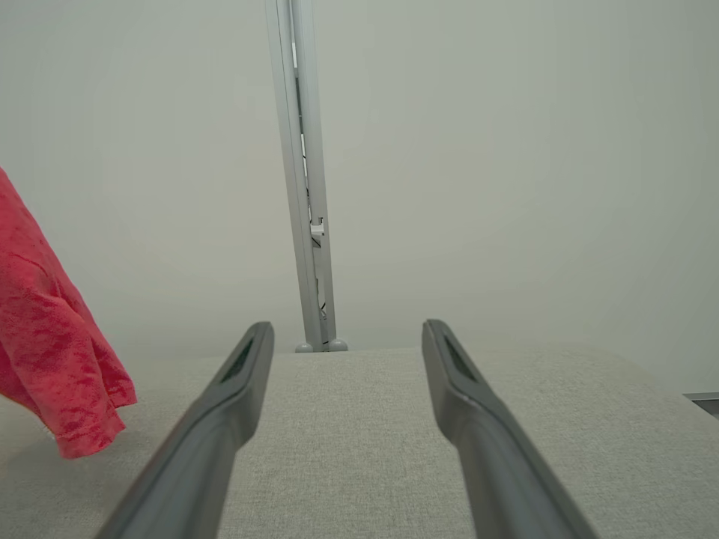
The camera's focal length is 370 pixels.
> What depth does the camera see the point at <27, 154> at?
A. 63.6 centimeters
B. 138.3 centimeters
A
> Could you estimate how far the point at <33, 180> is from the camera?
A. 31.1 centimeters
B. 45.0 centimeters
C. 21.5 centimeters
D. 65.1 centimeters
D
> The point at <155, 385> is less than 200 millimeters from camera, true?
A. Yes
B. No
B
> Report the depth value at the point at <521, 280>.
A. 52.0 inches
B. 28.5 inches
B
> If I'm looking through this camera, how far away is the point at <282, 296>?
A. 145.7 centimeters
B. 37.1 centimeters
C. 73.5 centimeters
C
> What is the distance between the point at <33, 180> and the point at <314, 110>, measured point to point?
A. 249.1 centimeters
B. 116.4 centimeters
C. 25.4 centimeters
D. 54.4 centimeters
D
